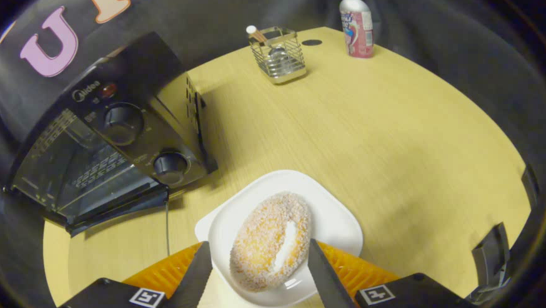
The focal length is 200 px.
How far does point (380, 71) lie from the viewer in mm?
318

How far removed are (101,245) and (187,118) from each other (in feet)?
0.893

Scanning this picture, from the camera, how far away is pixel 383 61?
0.339 meters

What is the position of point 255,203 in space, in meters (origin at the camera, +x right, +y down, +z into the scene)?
(-0.018, 0.059, 0.206)

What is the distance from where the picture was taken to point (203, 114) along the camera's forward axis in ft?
1.124

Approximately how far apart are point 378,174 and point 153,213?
28.0 cm

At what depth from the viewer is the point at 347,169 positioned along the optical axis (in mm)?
212

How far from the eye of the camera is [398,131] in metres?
0.226

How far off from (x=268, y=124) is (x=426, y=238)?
0.838ft

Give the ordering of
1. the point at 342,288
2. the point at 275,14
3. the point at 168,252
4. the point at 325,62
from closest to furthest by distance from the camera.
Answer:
the point at 342,288, the point at 168,252, the point at 325,62, the point at 275,14

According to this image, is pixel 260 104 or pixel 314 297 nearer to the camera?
pixel 314 297

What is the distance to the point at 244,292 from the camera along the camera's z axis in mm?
145

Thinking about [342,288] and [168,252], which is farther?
[168,252]

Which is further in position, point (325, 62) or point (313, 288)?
point (325, 62)

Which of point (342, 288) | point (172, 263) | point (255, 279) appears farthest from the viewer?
point (255, 279)

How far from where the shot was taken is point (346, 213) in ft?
0.572

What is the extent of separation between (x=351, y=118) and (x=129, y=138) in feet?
0.842

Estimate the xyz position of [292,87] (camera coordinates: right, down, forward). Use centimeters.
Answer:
(3.5, -13.2, 33.9)

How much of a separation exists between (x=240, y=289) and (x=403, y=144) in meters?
0.252

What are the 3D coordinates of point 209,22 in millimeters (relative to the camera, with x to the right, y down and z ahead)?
(-177, -449, 460)

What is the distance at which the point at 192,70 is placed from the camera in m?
0.523

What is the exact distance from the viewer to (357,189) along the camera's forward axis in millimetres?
193

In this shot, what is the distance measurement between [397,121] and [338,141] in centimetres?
9.3
